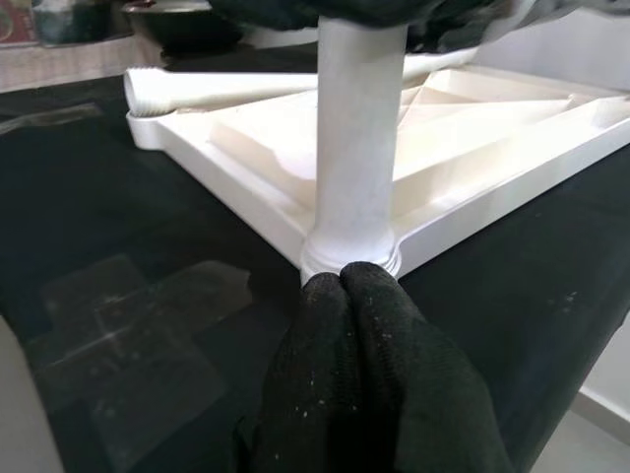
The distance from the camera to the spot at 332,376 is 6.1 cm.
The distance from the camera to the spot at 176,421 is 15.8 cm.
The distance from the camera to the spot at 522,421 is 17.0 cm.
